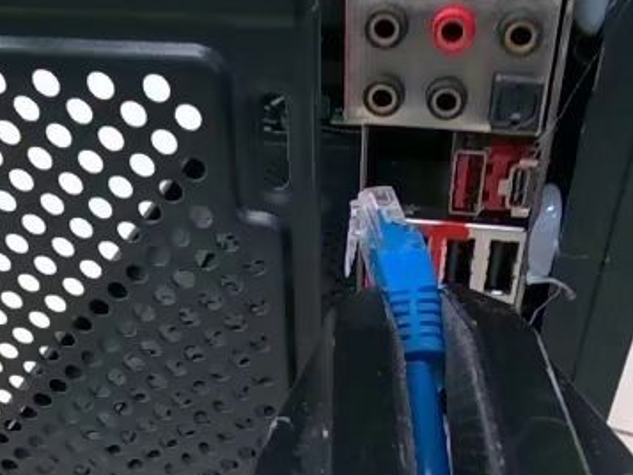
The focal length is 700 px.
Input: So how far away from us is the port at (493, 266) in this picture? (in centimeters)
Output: approximately 13.9 centimeters
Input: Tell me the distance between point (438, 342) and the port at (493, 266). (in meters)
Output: approximately 0.059 meters
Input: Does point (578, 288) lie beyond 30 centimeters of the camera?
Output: nope
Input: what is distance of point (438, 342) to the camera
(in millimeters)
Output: approximately 84 millimeters
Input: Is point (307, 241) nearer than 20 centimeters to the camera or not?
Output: yep
